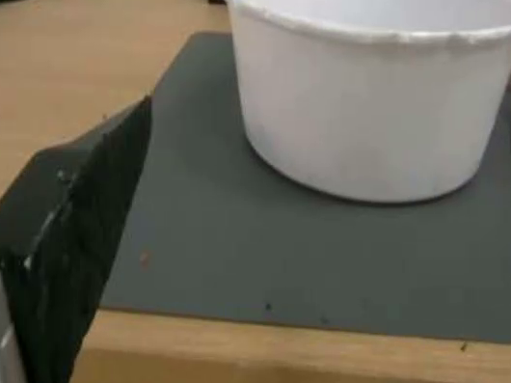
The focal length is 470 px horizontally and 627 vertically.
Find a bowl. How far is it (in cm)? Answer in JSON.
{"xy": [376, 69], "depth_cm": 25.8}
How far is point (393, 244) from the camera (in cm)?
27.4
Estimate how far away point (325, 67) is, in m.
0.27
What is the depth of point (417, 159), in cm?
28.7
